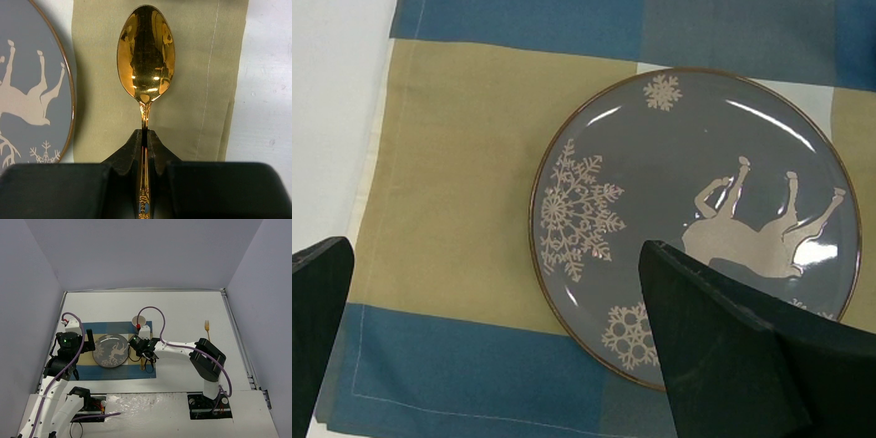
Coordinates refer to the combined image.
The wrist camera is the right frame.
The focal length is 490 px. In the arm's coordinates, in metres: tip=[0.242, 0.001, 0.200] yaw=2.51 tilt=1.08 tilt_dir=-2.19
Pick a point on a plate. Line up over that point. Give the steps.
Plate: at (693, 211)
Where the gripper would land: (512, 272)
Offset right in the picture ≈ 0.122 m
Offset up in the picture ≈ 0.041 m
Picture right, in the arm's axes = (cos(yaw), sin(yaw)) = (cos(2.51), sin(2.51)) = (-0.807, 0.590)
Picture up, in the arm's axes = (-sin(yaw), cos(yaw)) = (-0.590, -0.807)
Move = offset right * picture right + offset up * picture up = 0.122 * (-0.807, 0.590) + 0.041 * (-0.590, -0.807) = (-0.123, 0.039) m
Goal = tip + move = (0.242, 0.001) + (-0.123, 0.039) = (0.119, 0.040) m
Length of the move = sqrt((-0.123)^2 + 0.039^2) = 0.129 m
Lined up before the move (within 0.02 m)? 0.129 >= 0.02, so no
